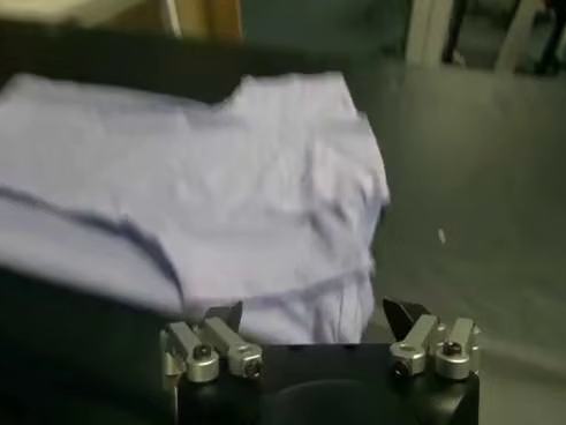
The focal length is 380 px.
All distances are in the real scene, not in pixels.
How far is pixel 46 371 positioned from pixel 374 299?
10.99 inches

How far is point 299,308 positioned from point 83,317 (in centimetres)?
19.6

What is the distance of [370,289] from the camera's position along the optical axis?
333mm

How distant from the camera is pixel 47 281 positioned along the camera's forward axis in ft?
1.216

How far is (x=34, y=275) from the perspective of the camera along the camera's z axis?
37.3 cm

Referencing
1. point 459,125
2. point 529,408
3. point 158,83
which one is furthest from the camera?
point 158,83

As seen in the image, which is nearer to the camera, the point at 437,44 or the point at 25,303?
the point at 25,303

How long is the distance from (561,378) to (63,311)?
1.372ft

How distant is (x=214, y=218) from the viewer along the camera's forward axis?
39.9 cm

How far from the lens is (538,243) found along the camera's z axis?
1.211ft

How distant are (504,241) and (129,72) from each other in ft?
2.369

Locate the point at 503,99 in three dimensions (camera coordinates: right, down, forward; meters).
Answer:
(0.350, -0.178, 0.589)

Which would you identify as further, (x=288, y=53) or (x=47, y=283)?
(x=288, y=53)

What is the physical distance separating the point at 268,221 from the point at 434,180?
0.213 m

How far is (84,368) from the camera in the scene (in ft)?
1.017

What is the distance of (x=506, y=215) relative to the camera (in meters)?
0.402

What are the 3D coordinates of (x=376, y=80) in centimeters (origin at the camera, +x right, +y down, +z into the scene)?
(16.5, -23.1, 66.3)

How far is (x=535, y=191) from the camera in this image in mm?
428

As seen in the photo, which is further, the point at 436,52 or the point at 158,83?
the point at 436,52

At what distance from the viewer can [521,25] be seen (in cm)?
121.9

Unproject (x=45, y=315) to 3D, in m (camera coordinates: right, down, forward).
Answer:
(-0.216, 0.094, 0.349)

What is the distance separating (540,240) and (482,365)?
164mm

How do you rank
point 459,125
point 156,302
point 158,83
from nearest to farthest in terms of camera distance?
point 156,302 → point 459,125 → point 158,83
